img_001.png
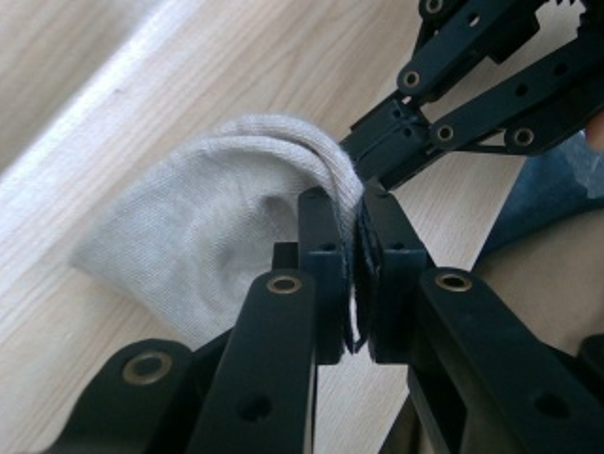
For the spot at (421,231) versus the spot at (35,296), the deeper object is the spot at (421,231).
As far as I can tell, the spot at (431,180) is 184 millimeters from the camera.
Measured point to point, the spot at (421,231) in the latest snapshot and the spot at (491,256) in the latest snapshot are 94 millimeters apart.
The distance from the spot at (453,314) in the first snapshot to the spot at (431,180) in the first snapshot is 129 millimeters.
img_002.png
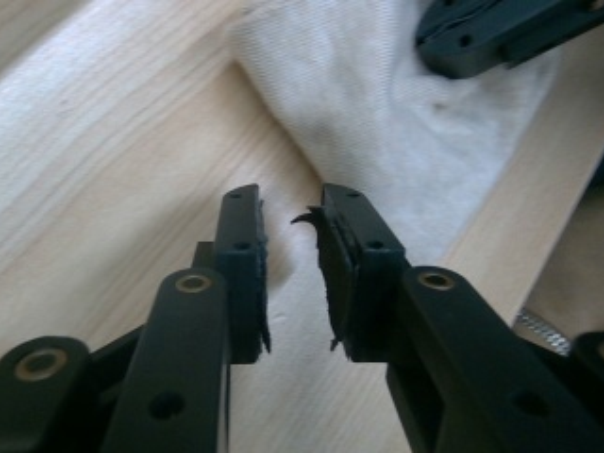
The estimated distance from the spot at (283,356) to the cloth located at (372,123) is 71 millimeters.
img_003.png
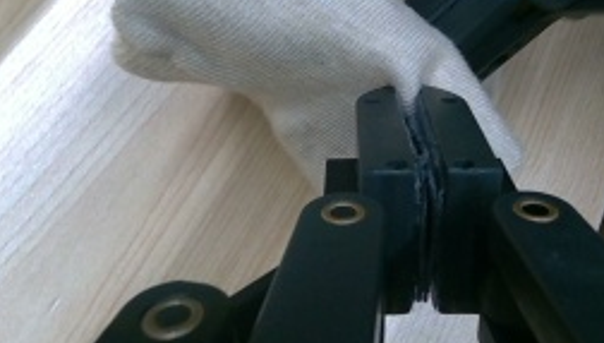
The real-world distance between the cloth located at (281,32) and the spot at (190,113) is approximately 67 millimeters.
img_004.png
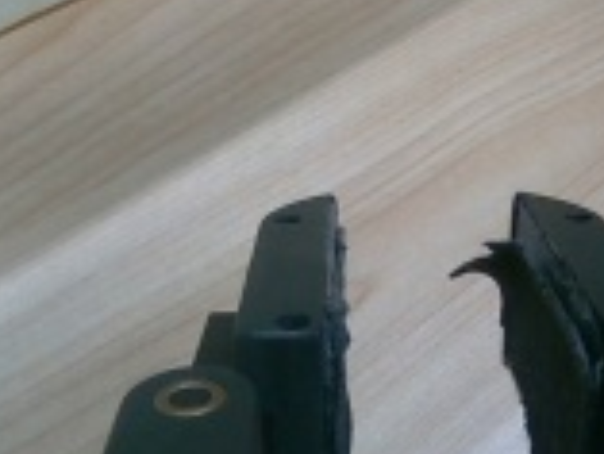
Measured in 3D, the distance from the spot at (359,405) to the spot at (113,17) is 101 millimeters.
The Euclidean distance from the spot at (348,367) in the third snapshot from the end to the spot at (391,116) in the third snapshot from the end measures 76 millimeters.
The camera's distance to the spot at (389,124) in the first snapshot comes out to 134 millimeters.
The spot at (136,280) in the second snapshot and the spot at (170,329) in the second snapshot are 50 millimeters apart.
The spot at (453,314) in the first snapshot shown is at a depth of 65 millimeters.
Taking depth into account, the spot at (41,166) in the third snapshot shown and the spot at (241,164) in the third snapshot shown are 48 millimeters apart.
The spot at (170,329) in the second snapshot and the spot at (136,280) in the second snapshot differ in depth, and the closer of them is the spot at (170,329) in the second snapshot.
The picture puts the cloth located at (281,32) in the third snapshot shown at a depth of 84 millimeters.
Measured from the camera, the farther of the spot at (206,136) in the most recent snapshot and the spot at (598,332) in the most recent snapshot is the spot at (206,136) in the most recent snapshot.
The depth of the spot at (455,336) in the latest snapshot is 184 millimeters.
